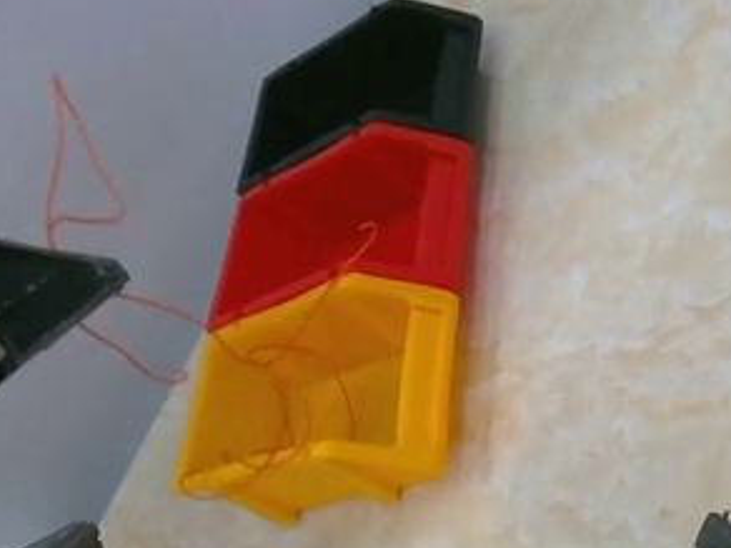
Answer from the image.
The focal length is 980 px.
The spot at (399, 93) lies at roughly 77.8 cm from the camera.
In this image, the depth of the spot at (56, 156) is roughly 82.0 cm.
The spot at (491, 491) appears at a camera distance of 54.1 cm.
The z-distance from the camera to the spot at (639, 163) is 59.4 cm.
The spot at (439, 364) has a depth from the camera of 57.4 cm.
Between the spot at (516, 366) and the spot at (23, 271), the more distant from the lens is the spot at (516, 366).
distance from the spot at (491, 491) to the spot at (516, 366) is roughly 7.9 cm
The spot at (639, 163) and the spot at (56, 156) are 47.0 cm apart.
